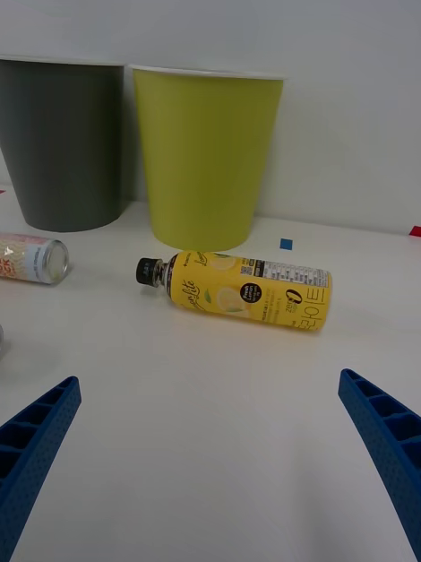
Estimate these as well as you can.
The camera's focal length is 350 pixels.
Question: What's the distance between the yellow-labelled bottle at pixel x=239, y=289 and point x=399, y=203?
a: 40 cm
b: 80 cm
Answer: a: 40 cm

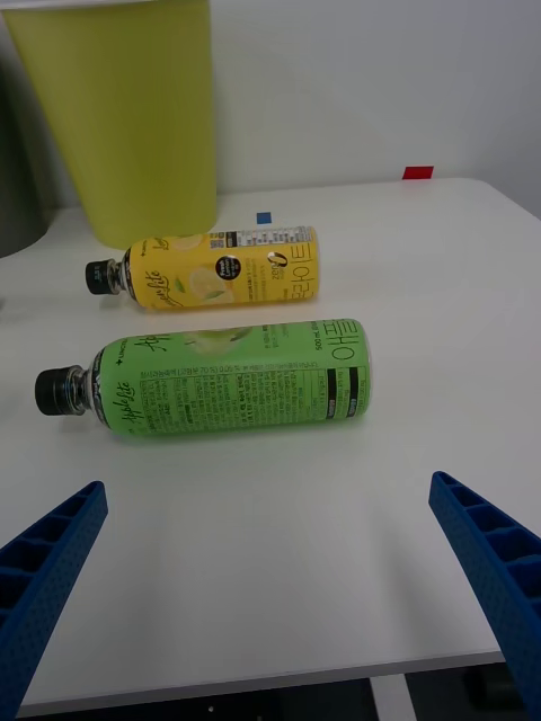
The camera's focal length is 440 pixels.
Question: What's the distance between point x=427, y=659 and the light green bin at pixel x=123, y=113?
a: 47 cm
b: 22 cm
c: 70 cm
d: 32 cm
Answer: a: 47 cm

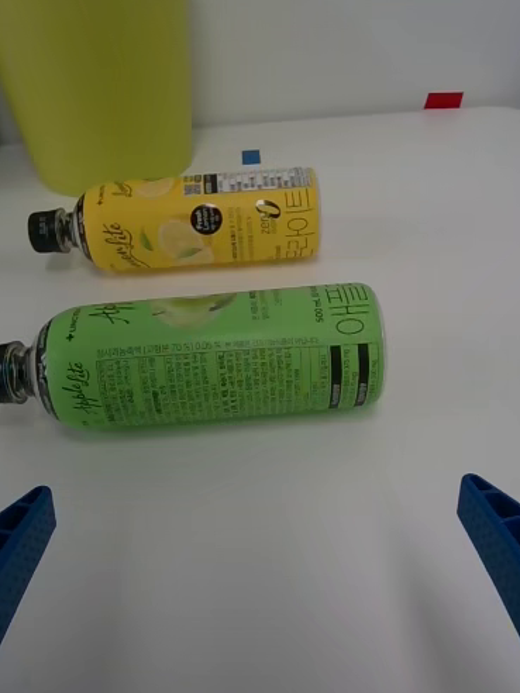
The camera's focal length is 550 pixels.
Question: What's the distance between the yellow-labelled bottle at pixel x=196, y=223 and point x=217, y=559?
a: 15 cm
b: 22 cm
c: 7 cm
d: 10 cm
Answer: b: 22 cm

